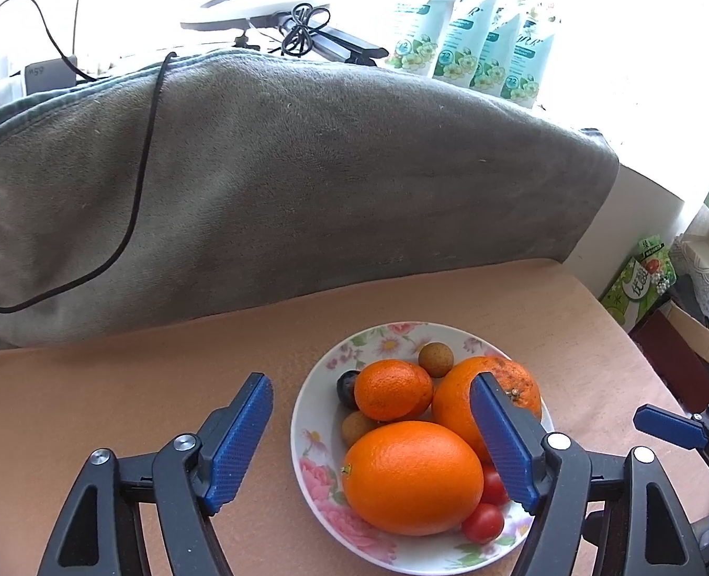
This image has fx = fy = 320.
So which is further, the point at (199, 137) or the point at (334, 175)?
The point at (334, 175)
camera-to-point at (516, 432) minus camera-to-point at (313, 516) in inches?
Roughly -3 inches
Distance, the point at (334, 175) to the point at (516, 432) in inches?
Roughly 7 inches
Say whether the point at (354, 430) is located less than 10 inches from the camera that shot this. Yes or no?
Yes
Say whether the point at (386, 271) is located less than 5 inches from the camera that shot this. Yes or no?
No
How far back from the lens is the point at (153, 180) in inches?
Roughly 6 inches
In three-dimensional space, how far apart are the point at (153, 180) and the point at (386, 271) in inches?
Roughly 8 inches
